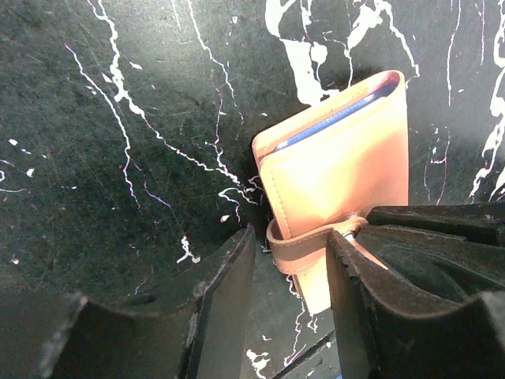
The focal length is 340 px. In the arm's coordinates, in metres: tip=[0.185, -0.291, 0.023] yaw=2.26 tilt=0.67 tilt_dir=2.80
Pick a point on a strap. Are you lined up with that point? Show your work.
Strap: at (300, 251)
Spot straight below the gripper: (287, 233)
Gap right in the picture ≈ 0.001 m
Gap up in the picture ≈ -0.006 m
Picture right, in the arm's axes = (cos(yaw), sin(yaw)) = (cos(2.26), sin(2.26)) = (-0.636, 0.772)
Picture up, in the arm's axes = (-sin(yaw), cos(yaw)) = (-0.772, -0.636)
Move = gap right · picture right + gap up · picture up = 0.001 · (-0.636, 0.772) + (-0.006) · (-0.772, -0.636) = (0.004, 0.005) m
Target = tip + move = (0.185, -0.291) + (0.004, 0.005) = (0.189, -0.286) m
Length of the move = √(0.004² + 0.005²) = 0.006 m
Lined up (within 0.02 m)? 0.006 < 0.02, so yes
